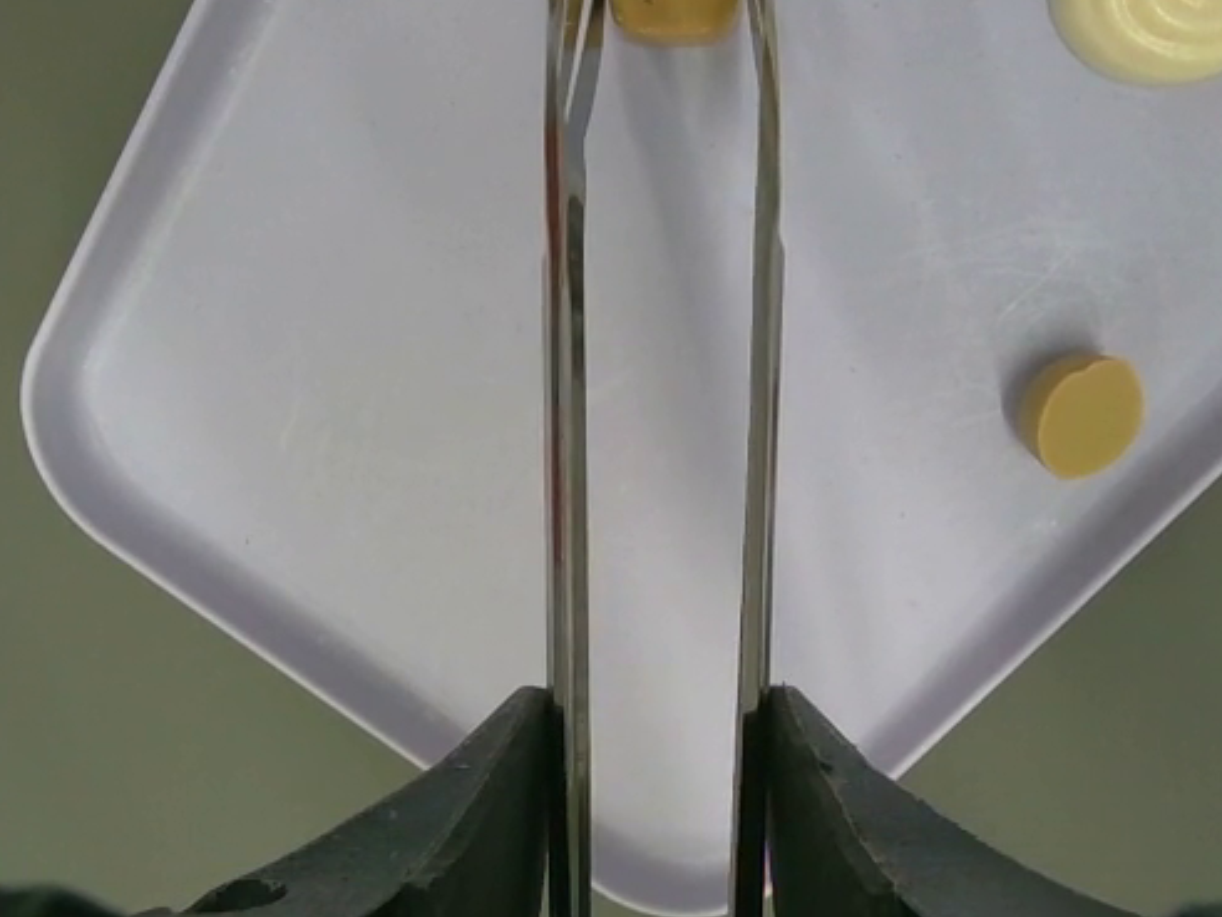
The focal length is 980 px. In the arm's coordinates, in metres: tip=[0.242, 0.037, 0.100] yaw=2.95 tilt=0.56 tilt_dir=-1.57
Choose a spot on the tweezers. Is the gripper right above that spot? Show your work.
Tweezers: pixel (574, 36)
Going straight down, the gripper lands at: (706, 542)
Error right in the image ≈ -0.028 m
Error up in the image ≈ 0.107 m
Image right, in the arm's axes = (cos(yaw), sin(yaw)) = (cos(2.95), sin(2.95)) = (-0.982, 0.190)
Image up, in the arm's axes = (-sin(yaw), cos(yaw)) = (-0.190, -0.982)
Move = error right × image right + error up × image up = -0.028 × (-0.982, 0.190) + 0.107 × (-0.190, -0.982) = (0.007, -0.110) m
New position = tip + move = (0.242, 0.037) + (0.007, -0.110) = (0.249, -0.073) m
Length of the move = √(0.007² + (-0.110)²) = 0.110 m
Lined up (within 0.02 m)? 0.110 ≥ 0.02, so no
